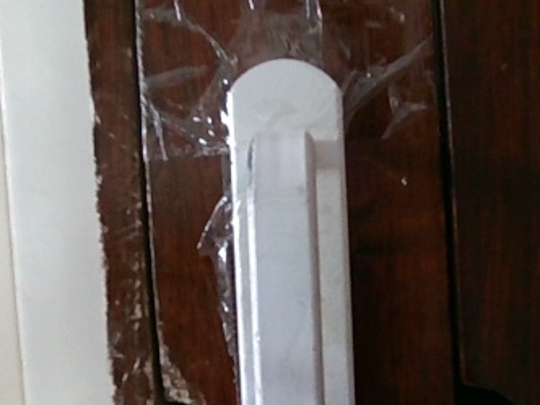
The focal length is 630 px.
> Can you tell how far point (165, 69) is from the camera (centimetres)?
17.3 centimetres
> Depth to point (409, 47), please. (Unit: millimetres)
169 millimetres
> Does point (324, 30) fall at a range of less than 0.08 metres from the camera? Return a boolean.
false
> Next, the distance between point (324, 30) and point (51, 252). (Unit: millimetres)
98 millimetres
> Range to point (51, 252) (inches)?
7.3 inches
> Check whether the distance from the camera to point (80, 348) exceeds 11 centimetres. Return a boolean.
true
